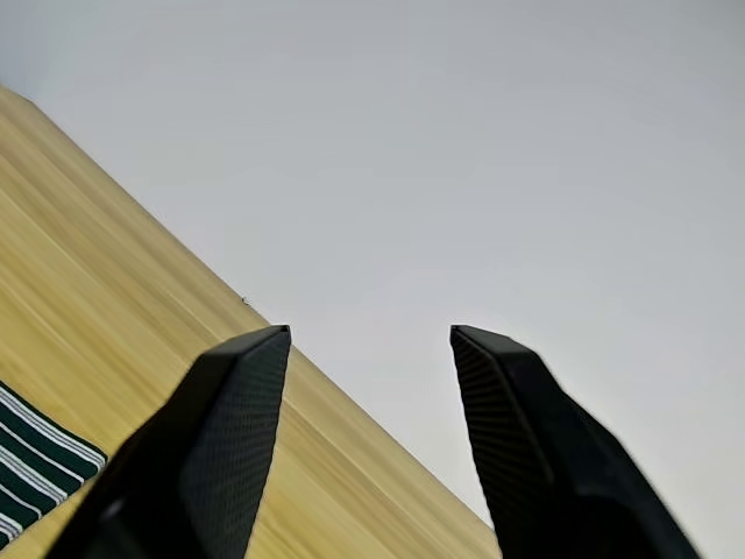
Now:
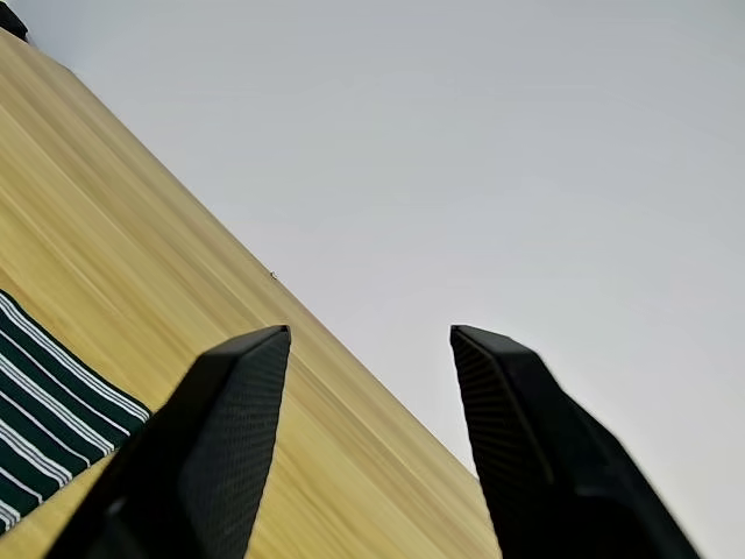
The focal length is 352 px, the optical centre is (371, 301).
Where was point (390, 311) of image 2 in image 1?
[363, 332]
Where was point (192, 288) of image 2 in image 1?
[156, 320]
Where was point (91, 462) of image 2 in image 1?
[43, 513]
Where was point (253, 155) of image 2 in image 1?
[220, 182]
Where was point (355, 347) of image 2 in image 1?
[330, 370]
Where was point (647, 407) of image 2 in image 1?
[616, 414]
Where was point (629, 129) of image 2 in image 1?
[580, 151]
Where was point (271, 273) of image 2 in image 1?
[243, 298]
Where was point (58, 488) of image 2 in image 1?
[8, 542]
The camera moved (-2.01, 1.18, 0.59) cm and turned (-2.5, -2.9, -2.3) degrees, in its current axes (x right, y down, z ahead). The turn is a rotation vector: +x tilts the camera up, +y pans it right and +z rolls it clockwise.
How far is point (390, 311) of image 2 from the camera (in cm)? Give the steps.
Same point in image 1: (363, 332)
Lens distortion: small
With the camera's turn undone = (363, 332) rotated by (2.5, 2.9, 2.3) degrees = (380, 317)
Parallax in x = 380 - 390 = -10 px
Pixels from centre = 380 - 371 = 9 px
Depth = (focal length · move right - pixels from centre · move ahead) / parallax = (352 · (-2.01) - 9 · 0.59) / (-10) = (-707.52 - 5.31) / (-10) = -712.83 / (-10) = 71.3 cm
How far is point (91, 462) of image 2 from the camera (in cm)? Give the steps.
Same point in image 1: (43, 513)
Lens distortion: too large to triangulate
Depth by eye ≈ 22.8 cm
